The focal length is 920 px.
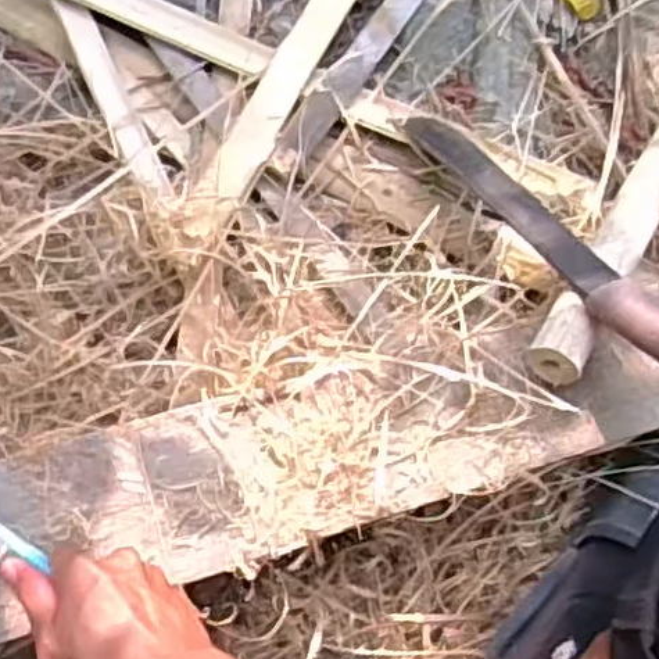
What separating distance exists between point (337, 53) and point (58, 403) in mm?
394

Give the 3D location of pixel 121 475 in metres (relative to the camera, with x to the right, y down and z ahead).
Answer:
(-0.132, 0.093, 0.583)

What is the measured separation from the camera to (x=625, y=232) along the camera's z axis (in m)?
0.660

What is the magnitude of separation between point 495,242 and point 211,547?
0.368 meters

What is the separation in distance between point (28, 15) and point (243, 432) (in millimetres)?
482

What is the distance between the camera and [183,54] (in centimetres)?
83.5

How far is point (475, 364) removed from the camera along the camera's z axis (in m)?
0.625

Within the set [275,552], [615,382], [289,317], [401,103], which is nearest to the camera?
[275,552]

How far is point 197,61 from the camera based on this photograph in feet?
2.730

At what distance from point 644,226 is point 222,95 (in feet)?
1.251

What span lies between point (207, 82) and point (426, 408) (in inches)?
15.29

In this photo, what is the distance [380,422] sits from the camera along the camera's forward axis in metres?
0.608

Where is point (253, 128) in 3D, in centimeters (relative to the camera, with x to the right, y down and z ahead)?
(-6.4, -16.8, 77.9)

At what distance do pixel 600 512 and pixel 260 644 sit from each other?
0.272 m

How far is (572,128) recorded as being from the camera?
34.04 inches

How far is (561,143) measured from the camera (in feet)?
2.832

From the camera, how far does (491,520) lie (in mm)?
680

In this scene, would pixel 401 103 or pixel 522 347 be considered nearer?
pixel 522 347

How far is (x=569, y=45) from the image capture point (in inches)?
35.76

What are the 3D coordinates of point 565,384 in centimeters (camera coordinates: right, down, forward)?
(15.8, 3.8, 61.1)

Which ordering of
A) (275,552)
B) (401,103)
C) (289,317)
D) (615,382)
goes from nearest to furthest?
(275,552)
(615,382)
(289,317)
(401,103)

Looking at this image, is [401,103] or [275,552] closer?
[275,552]
